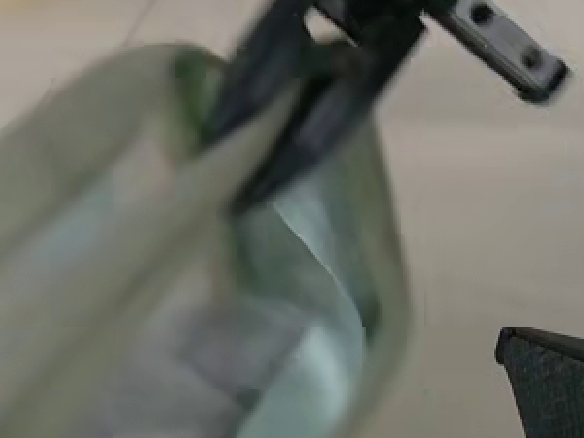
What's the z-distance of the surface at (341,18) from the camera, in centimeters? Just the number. 22.7
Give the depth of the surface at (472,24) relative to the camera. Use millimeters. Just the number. 207
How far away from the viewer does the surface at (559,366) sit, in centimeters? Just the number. 9.3
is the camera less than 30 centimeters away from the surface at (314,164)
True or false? true
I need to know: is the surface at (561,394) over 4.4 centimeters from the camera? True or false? true
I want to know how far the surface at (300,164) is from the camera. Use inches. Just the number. 9.0
